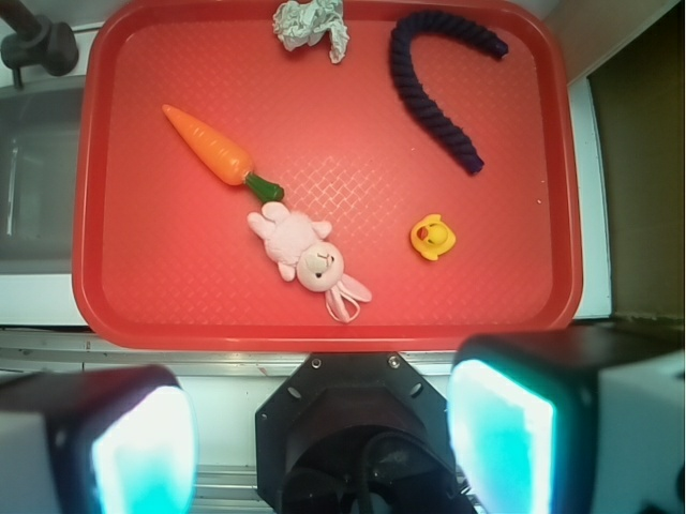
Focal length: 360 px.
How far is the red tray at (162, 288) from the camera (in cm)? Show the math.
Actual size: about 41.0 cm
Edges: (77, 175), (573, 175)
Size in pixels = 573 - 77 = 496 px
Depth = focal length * actual size / size in pixels = 360 * 41.0 / 496 = 29.8 cm
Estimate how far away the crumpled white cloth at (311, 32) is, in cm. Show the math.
Actual size: about 5.9 cm
Edges: (274, 32), (346, 32)
Size in pixels = 346 - 274 = 72 px
Depth = focal length * actual size / size in pixels = 360 * 5.9 / 72 = 29.5 cm
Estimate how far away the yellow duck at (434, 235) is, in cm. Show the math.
Actual size: about 3.0 cm
Edges: (416, 250), (447, 226)
Size in pixels = sqrt((447 - 416)^2 + (250 - 226)^2) = 39 px
Depth = focal length * actual size / size in pixels = 360 * 3.0 / 39 = 27.7 cm
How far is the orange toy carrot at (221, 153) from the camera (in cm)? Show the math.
Actual size: about 2.6 cm
Edges: (209, 167), (232, 142)
Size in pixels = sqrt((232 - 209)^2 + (167 - 142)^2) = 34 px
Depth = focal length * actual size / size in pixels = 360 * 2.6 / 34 = 27.5 cm
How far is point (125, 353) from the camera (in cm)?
28.5
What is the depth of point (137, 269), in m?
0.28
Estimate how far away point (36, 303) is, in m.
0.29
